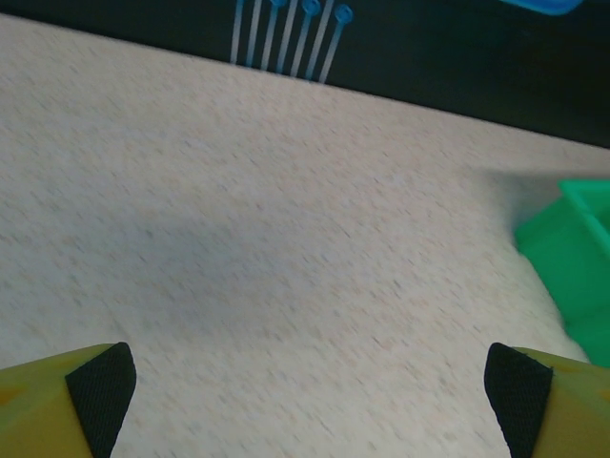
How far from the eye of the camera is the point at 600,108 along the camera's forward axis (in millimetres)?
505

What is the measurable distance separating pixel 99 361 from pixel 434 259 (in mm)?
320

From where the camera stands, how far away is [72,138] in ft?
1.061

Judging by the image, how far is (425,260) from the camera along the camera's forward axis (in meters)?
0.349

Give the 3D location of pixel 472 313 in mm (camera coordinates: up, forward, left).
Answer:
(-76, 328, -149)

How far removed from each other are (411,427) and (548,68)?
0.452 m

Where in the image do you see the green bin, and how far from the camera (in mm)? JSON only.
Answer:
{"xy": [572, 258], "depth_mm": 336}

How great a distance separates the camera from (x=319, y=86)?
458 mm

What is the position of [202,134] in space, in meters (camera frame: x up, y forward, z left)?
(0.093, 0.364, 0.101)

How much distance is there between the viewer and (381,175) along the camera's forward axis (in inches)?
15.66

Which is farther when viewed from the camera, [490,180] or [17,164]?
[490,180]

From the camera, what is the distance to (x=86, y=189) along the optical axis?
0.981ft

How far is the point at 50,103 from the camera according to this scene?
338 millimetres

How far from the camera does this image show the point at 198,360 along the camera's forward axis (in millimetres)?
250

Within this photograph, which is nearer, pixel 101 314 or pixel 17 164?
pixel 101 314

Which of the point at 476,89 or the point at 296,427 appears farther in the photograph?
the point at 476,89

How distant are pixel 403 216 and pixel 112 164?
0.274 m

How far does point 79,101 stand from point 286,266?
0.253 meters
